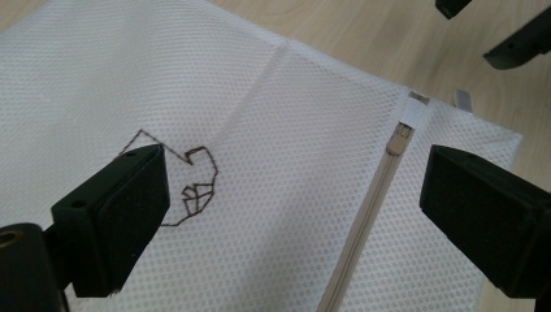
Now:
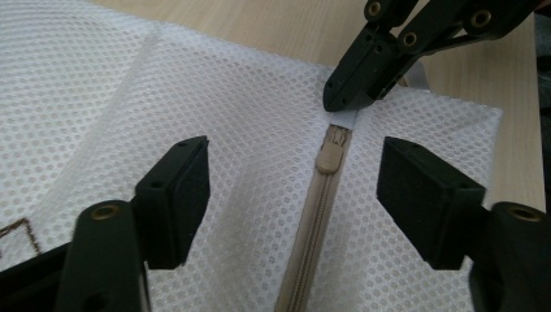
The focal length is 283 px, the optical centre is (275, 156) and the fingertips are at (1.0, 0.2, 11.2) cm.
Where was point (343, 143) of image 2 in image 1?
[406, 137]
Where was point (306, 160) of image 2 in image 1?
[377, 150]
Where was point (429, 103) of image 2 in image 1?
[471, 121]
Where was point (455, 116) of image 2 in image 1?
[488, 134]
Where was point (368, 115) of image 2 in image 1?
[426, 120]
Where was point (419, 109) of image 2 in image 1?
[463, 124]
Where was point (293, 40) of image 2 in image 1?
[374, 63]
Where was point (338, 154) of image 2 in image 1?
[403, 143]
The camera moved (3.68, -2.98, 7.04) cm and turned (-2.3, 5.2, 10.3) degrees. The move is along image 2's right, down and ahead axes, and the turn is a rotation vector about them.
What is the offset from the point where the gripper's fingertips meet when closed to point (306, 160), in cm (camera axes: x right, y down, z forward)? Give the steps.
Match in image 1: (377, 150)
Lens distortion: small
With the camera's turn undone = (377, 150) rotated by (2.3, -5.2, -10.3) degrees = (346, 124)
Shift in x = 346 − 306 = 40 px
Pixels from centre = 346 − 275 = 71 px
Depth = (focal length × move right − pixels from centre × move ahead) / shift = (283 × 3.68 − 71 × 7.04) / 40 = (1041.44 − 499.84) / 40 = 541.6 / 40 = 13.5 cm
Right of the camera = (x − centre x) × depth / focal length = (306 − 275) × 13.5 / 283 = 1.5 cm
Down from the camera = (y − centre y) × depth / focal length = (160 − 156) × 13.5 / 283 = 0.2 cm
Offset = (right, down, depth) − fingertips = (1.5, 0.2, 13.5) − (1.0, 0.2, 11.2) = (0.5, 0.0, 2.3) cm
Would closing now pinch that exact spot? no
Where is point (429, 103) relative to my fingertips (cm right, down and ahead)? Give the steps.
Match in image 1: (471, 121)
Lens distortion: small
With the camera's turn undone = (471, 121) rotated by (2.3, -5.2, -10.3) degrees = (427, 81)
Shift in y = 81 − 103 = -22 px
Pixels from centre = 81 − 156 = -75 px
Depth = (focal length × move down − pixels from centre × move ahead) / shift = (283 × (-2.98) − (-75) × 7.04) / (-22) = (-843.34 − (-528)) / (-22) = -315.34 / (-22) = 14.3 cm
Right of the camera = (x − centre x) × depth / focal length = (429 − 275) × 14.3 / 283 = 7.8 cm
Down from the camera = (y − centre y) × depth / focal length = (103 − 156) × 14.3 / 283 = -2.7 cm
Offset = (right, down, depth) − fingertips = (7.8, -2.7, 14.3) − (1.0, 0.2, 11.2) = (6.8, -2.9, 3.1) cm
Would closing now pinch that exact spot? no
